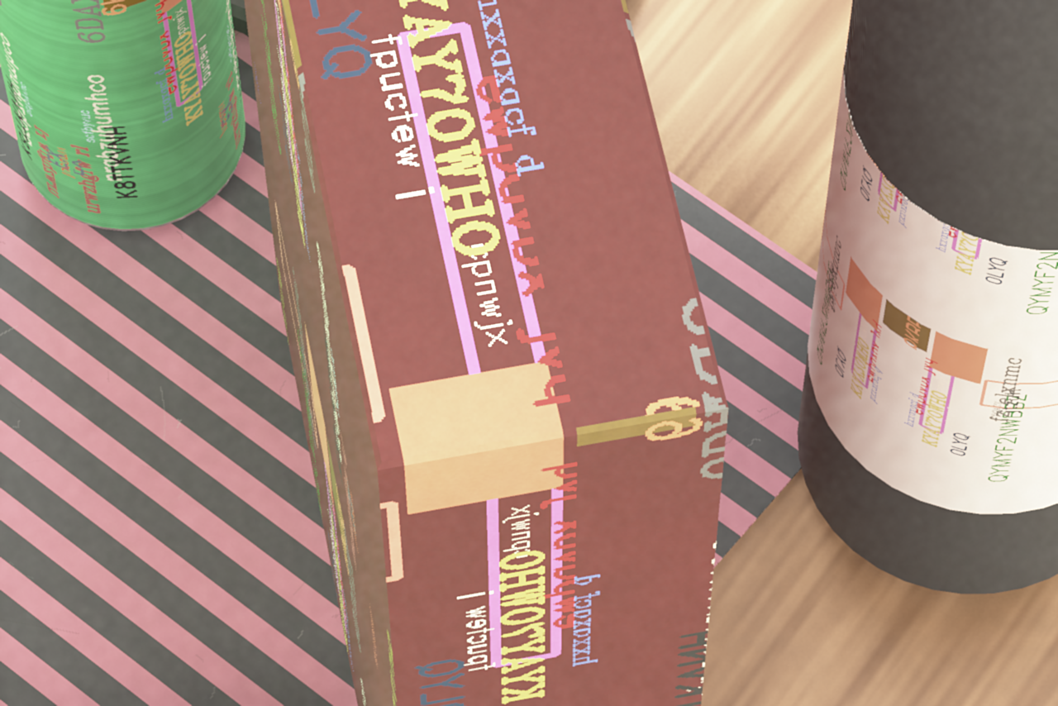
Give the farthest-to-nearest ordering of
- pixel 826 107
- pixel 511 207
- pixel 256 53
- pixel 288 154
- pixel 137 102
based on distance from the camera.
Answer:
pixel 826 107 > pixel 137 102 > pixel 256 53 > pixel 288 154 > pixel 511 207

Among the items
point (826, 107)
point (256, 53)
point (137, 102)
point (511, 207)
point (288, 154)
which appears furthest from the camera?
point (826, 107)

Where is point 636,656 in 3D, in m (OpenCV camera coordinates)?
(0.018, 0.050, 0.628)

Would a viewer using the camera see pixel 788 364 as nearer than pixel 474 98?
No

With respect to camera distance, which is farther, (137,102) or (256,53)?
(137,102)

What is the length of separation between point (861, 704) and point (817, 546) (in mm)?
39

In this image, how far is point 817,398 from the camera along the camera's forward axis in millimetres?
817

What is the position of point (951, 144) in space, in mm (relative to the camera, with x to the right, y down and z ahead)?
(77, -38, 689)

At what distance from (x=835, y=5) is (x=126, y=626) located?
0.23 meters

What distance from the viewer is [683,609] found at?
0.62 meters

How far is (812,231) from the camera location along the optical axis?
886 mm

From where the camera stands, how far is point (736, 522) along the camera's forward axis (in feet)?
2.79

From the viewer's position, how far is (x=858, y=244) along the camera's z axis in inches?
29.40

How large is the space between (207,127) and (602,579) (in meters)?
0.29

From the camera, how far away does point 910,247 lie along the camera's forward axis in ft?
2.38

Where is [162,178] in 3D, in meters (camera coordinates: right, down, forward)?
(-0.083, -0.040, 0.864)

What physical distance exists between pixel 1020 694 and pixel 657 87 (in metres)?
0.17

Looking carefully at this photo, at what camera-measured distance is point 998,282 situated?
721 mm

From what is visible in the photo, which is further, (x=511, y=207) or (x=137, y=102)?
(x=137, y=102)

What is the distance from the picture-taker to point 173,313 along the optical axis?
875 millimetres

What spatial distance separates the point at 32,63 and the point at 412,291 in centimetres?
28.2

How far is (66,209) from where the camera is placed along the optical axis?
2.888ft

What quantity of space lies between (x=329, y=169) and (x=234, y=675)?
276 millimetres
